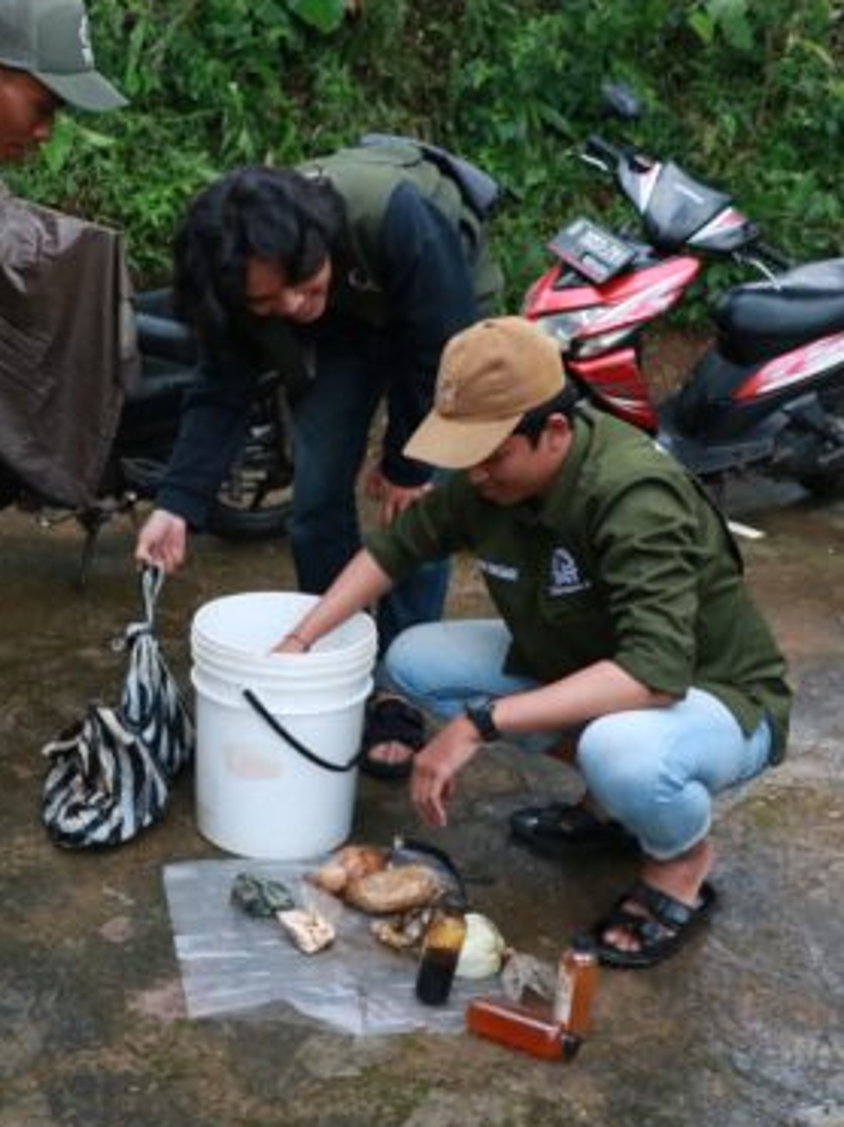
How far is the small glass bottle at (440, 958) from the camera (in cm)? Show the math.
Edges: (451, 909), (428, 1006)
Physical size ≈ 17.7 cm
Apparent size = √((451 − 428)² + (1006 − 909)²) = 100 px
Focal length ≈ 1530 px
Depth = focal length × physical size / apparent size = 1530 × 17.7 / 100 = 270.8 cm
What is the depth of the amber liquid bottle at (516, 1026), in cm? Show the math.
Edges: (466, 1011), (578, 1049)
Physical size ≈ 20.4 cm
Apparent size = √((578 − 466)² + (1049 − 1011)²) = 118 px
Depth = focal length × physical size / apparent size = 1530 × 20.4 / 118 = 264.5 cm
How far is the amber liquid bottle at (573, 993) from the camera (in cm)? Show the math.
Edges: (583, 948), (570, 1037)
Physical size ≈ 15.5 cm
Apparent size = √((583 − 570)² + (1037 − 948)²) = 90 px
Depth = focal length × physical size / apparent size = 1530 × 15.5 / 90 = 263.5 cm
